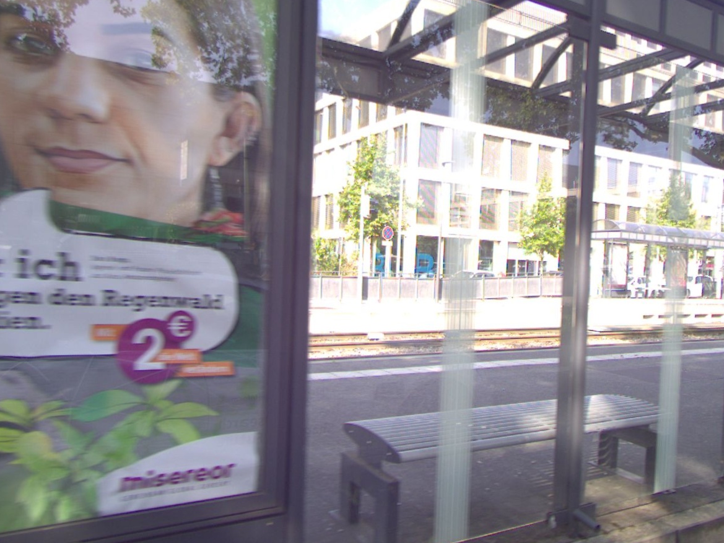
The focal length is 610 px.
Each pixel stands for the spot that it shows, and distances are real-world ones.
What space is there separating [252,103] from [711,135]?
5.85 m

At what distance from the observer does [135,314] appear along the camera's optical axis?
72.7 inches

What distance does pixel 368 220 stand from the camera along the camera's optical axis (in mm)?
31658

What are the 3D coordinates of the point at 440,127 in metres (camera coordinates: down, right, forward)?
(-0.52, 0.30, 2.33)

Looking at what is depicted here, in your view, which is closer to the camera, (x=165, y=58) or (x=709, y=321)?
(x=165, y=58)

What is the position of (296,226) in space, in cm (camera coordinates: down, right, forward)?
(-14, -21, 195)

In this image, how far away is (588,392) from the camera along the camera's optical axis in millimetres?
5497

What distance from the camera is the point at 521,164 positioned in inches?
1856

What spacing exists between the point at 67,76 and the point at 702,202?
6626 cm

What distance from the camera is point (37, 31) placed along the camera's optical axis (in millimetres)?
1694

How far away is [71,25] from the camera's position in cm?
173

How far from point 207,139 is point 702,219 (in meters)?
49.2

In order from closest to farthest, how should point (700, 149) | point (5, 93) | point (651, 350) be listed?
point (5, 93)
point (700, 149)
point (651, 350)

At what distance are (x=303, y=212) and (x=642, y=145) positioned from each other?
4.57 metres

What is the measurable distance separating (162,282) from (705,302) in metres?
23.4

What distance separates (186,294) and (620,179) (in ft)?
184

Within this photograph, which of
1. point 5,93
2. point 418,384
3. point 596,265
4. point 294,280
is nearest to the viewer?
point 5,93

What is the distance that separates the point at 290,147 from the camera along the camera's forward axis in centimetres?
202

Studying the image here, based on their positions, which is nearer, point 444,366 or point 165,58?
point 165,58

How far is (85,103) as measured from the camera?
1771 mm

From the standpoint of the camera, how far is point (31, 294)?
5.58 feet

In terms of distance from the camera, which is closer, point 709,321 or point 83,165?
point 83,165

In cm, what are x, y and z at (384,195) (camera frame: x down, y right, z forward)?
(-376, 118, 3171)
